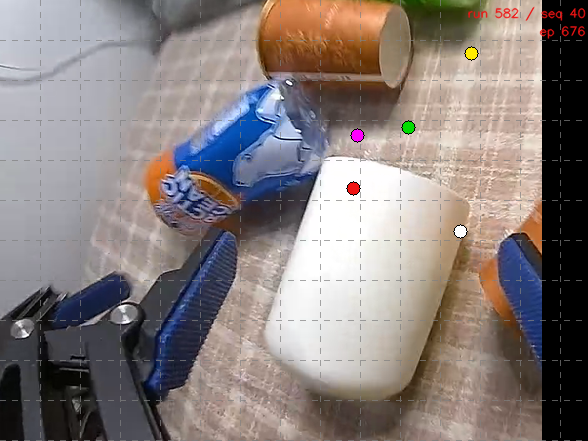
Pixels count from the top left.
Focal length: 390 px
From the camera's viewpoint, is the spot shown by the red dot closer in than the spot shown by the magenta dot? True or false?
true
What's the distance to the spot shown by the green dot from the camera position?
~216 millimetres
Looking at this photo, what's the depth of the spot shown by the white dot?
~153 millimetres
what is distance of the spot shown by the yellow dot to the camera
~196 millimetres
